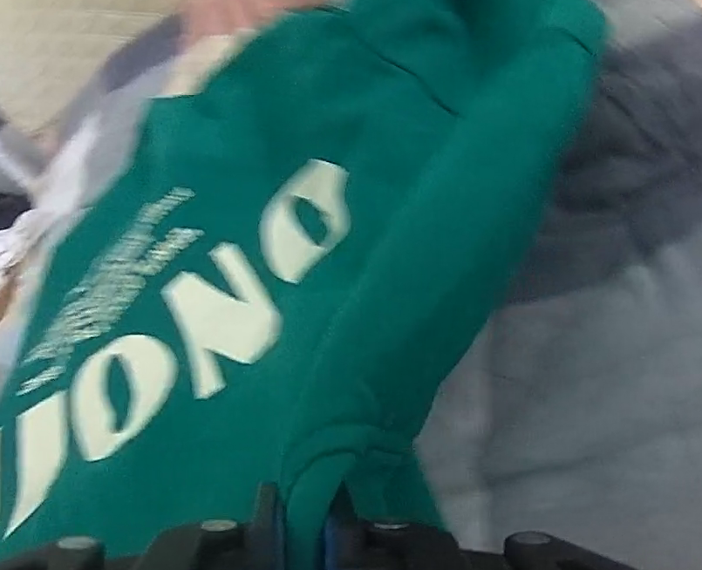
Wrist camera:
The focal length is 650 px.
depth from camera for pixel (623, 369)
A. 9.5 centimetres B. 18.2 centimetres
B.
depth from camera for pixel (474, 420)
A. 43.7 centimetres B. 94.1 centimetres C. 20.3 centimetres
C.
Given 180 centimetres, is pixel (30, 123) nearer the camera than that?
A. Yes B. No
A.
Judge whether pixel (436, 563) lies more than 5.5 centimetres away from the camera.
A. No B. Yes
B.
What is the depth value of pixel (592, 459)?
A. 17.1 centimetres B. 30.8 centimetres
A.
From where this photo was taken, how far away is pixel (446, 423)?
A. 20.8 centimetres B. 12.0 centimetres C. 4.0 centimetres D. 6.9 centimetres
A.
